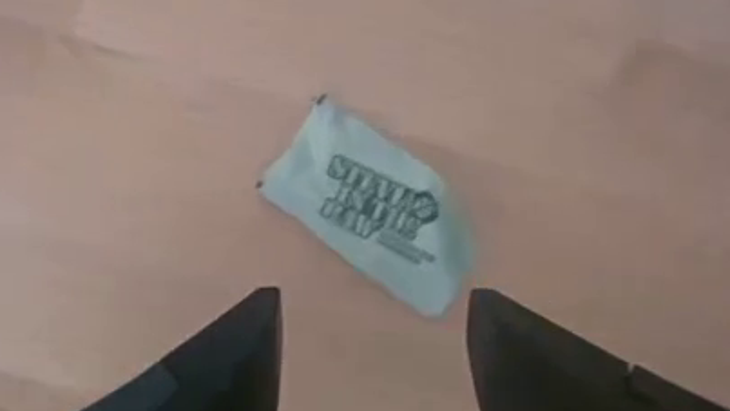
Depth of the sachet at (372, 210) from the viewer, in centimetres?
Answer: Roughly 16.3 cm
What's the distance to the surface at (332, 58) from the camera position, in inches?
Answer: Roughly 6.5 in
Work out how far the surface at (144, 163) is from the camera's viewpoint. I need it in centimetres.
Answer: Roughly 15.6 cm
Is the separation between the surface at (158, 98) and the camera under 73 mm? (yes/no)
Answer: No
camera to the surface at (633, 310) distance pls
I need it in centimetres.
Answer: Roughly 17.1 cm
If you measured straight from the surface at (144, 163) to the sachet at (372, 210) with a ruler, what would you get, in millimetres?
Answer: Roughly 64 mm
